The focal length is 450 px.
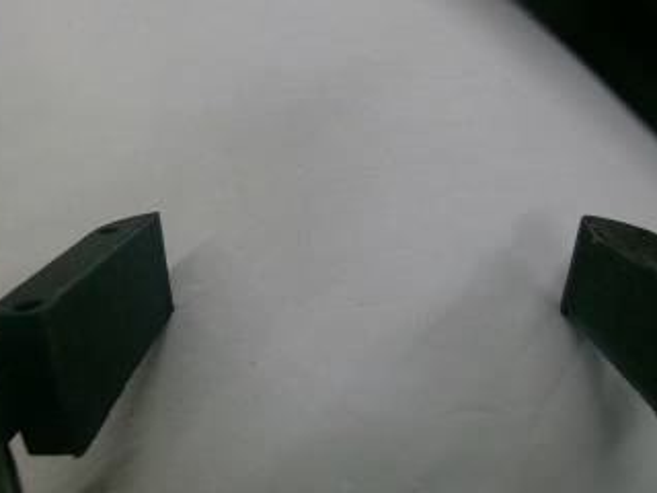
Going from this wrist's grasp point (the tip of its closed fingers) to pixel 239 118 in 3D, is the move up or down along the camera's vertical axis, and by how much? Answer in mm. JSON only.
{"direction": "up", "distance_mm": 37}

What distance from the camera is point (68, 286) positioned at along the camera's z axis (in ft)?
0.205

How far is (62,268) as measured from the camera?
0.223ft

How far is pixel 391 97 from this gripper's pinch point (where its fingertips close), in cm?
4.6

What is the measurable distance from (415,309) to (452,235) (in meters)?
0.021

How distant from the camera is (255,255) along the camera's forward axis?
105 millimetres

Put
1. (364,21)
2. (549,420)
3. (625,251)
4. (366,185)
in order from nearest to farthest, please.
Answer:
(625,251)
(549,420)
(366,185)
(364,21)

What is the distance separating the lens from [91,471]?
0.282 feet

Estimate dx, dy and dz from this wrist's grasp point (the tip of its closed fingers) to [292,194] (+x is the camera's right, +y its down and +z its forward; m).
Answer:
(-0.021, -0.015, 0.000)

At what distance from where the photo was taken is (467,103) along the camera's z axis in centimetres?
12.5

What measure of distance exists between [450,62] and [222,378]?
10.8 cm

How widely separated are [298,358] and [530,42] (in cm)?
11.8

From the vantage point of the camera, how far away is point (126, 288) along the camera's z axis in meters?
0.076

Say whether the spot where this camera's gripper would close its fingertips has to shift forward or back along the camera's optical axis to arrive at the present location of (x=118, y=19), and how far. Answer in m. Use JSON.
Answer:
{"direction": "forward", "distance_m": 0.025}

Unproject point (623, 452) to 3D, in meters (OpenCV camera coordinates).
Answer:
(0.059, 0.041, 0.087)

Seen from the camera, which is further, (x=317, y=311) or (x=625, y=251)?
(x=317, y=311)

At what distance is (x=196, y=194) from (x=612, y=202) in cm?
10.6

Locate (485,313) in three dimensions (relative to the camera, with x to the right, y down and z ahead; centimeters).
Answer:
(3.5, 1.5, 9.9)

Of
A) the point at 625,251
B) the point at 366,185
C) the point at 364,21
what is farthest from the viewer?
the point at 364,21

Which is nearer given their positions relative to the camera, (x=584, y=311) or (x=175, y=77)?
(x=584, y=311)

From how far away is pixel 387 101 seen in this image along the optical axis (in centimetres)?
12.5

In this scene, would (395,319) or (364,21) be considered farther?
(364,21)

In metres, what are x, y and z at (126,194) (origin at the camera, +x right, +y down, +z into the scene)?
(-0.050, -0.013, 0.111)

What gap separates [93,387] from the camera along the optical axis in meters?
0.066

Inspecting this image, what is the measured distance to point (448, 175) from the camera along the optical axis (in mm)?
114

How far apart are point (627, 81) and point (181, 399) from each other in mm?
146

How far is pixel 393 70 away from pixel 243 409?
9.9 centimetres
